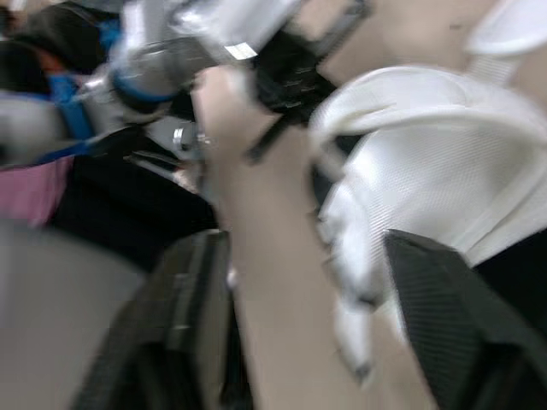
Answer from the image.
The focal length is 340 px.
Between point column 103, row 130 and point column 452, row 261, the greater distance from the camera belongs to point column 103, row 130.
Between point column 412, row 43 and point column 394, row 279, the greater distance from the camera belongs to point column 412, row 43.
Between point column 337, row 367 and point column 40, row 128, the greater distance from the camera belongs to point column 40, row 128.
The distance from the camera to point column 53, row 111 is 33.2 cm.
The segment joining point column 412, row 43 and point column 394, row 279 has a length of 21.4 cm.
